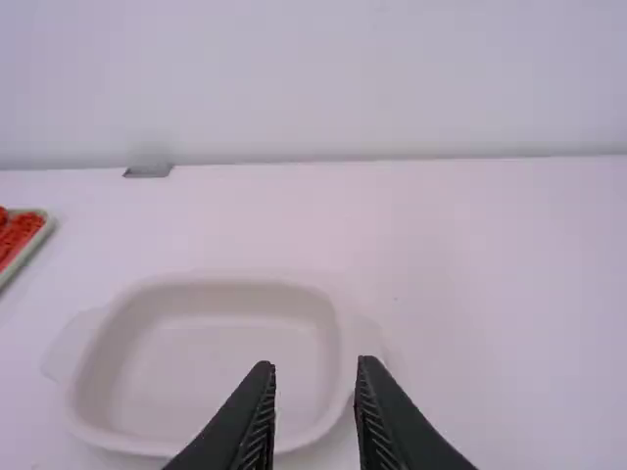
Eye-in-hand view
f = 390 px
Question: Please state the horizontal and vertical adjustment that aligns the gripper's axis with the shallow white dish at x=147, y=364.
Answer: Left 135 mm, down 150 mm

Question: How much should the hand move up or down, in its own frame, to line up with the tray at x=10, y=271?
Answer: Down 123 mm

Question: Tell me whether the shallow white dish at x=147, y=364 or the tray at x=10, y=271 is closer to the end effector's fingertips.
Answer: The shallow white dish

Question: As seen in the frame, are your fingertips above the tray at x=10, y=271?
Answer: No

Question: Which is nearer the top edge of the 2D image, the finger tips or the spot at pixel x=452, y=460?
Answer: The finger tips

